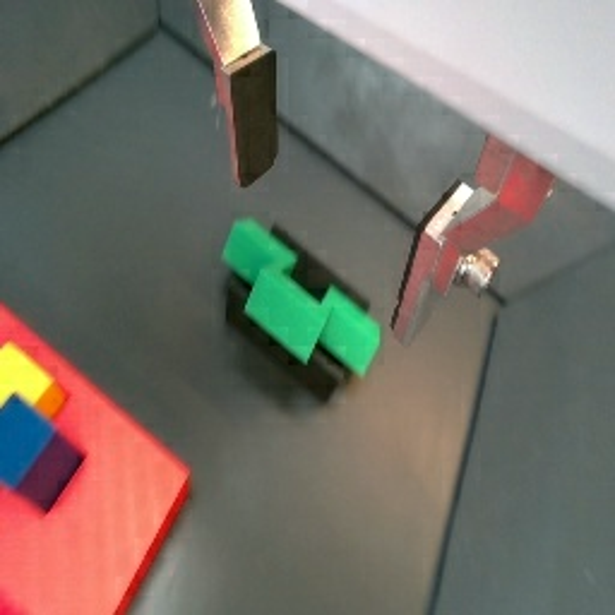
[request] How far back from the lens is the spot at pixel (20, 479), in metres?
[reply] 0.196
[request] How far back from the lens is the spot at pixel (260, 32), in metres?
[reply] 0.496
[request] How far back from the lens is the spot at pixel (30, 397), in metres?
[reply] 0.236
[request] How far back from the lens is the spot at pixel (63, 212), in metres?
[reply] 0.380
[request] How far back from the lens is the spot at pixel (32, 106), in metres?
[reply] 0.404
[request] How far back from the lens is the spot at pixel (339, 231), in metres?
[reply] 0.464
